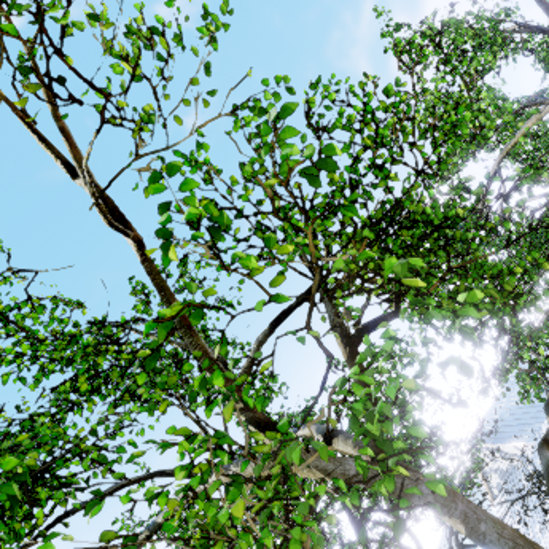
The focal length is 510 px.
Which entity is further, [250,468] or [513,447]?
[513,447]

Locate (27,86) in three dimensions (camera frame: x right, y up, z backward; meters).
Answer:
(-1.81, 1.42, -3.85)

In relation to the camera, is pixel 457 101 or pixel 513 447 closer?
pixel 457 101

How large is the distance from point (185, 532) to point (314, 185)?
560 inches

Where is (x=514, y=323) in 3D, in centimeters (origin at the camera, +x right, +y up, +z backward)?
(526, -103, -1075)

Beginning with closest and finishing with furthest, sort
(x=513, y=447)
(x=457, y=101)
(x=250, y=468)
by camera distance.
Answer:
(x=250, y=468), (x=457, y=101), (x=513, y=447)

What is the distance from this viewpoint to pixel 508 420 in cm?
3081

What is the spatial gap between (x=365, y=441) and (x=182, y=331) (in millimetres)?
4098

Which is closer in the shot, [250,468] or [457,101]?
[250,468]

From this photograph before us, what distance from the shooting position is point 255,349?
7.48m

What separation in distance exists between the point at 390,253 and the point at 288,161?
4.43m

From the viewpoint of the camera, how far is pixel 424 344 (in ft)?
11.0

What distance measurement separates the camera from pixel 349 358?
22.6ft

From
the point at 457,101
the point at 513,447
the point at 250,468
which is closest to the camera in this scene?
the point at 250,468

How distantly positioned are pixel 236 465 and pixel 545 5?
12.1m

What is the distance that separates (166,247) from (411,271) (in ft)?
15.1

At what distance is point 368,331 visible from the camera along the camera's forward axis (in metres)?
7.21

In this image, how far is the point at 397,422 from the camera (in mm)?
3684

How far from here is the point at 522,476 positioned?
29334 millimetres

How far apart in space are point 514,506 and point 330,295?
30.7m

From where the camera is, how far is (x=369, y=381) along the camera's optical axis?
3459 mm

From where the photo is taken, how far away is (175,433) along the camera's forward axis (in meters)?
3.61

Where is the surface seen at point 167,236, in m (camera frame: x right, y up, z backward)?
(-0.55, 0.22, -2.78)
